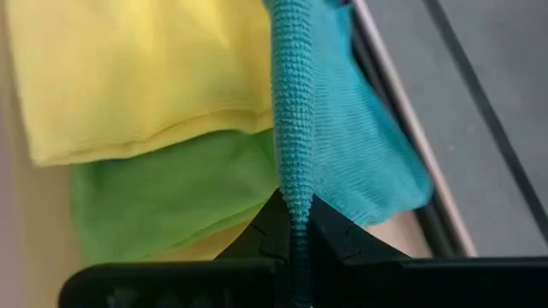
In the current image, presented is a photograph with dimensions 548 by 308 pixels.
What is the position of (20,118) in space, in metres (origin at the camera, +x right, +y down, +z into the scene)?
(-0.189, -0.027, 0.207)

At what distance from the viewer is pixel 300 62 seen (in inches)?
3.78

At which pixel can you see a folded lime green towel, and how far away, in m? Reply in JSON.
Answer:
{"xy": [171, 197], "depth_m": 0.212}

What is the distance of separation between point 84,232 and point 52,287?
41 mm

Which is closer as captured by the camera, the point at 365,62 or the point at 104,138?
the point at 104,138

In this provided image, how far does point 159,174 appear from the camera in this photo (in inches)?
8.54

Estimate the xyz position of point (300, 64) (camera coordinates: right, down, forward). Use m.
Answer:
(0.010, -0.031, 0.096)

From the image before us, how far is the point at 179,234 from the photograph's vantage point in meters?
0.20

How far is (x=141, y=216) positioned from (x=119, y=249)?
2.7 centimetres

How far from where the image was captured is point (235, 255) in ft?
0.20

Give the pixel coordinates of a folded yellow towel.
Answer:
(137,77)

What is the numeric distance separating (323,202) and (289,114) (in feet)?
0.10

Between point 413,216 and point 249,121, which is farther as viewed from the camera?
point 413,216

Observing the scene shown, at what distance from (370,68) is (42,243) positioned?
30.5cm

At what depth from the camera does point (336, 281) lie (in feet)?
0.21

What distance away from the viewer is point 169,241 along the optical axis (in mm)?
197

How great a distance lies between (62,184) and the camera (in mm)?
204

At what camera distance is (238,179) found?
21.8cm

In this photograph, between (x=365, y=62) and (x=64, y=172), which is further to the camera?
(x=365, y=62)
